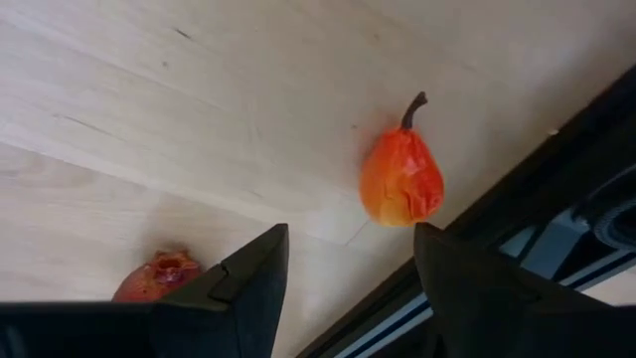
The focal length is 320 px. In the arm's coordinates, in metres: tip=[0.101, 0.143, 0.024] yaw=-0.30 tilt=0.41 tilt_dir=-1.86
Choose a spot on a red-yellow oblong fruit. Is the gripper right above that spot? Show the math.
Red-yellow oblong fruit: at (400, 178)
Going straight down, the gripper lands at: (346, 181)
Error right in the picture ~ 0.015 m
Error up in the picture ~ 0.018 m
Picture right, in the arm's axes = (cos(yaw), sin(yaw)) = (cos(-0.30), sin(-0.30)) = (0.955, -0.296)
Picture up, in the arm's axes = (-sin(yaw), cos(yaw)) = (0.296, 0.955)
Move = error right * picture right + error up * picture up = 0.015 * (0.955, -0.296) + 0.018 * (0.296, 0.955) = (0.020, 0.013) m
New position = tip + move = (0.101, 0.143) + (0.020, 0.013) = (0.121, 0.156) m
Distance to move = sqrt(0.020**2 + 0.013**2) = 0.024 m
Lined up (within 0.02 m)? 0.024 >= 0.02, so no
